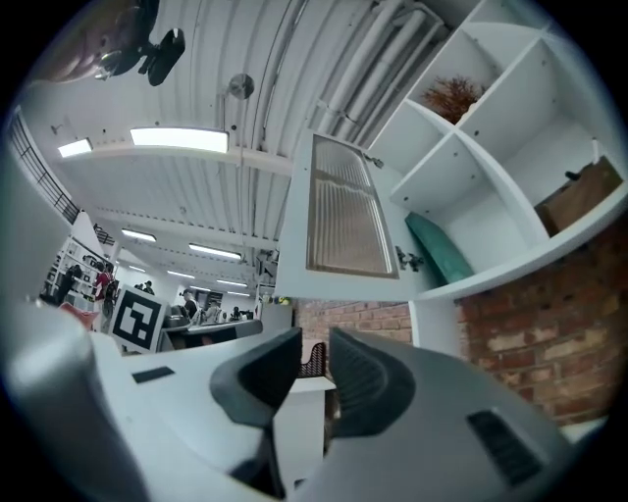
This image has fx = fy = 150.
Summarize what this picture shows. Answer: A fisheye view past a gripper's dark fingers shows a white shelving unit with an open glass-paneled cabinet door, a brick wall, and a large workshop-like room with people in the background.
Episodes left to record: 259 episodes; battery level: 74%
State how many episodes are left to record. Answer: There are 259 episodes left to record.
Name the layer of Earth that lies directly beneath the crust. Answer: The mantle
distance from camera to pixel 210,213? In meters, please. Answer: 2.44
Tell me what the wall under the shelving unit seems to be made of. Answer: It seems to be made of brick.
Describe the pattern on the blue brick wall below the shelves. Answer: The brick wall isn't blue; it is reddish-brown with lighter patches.
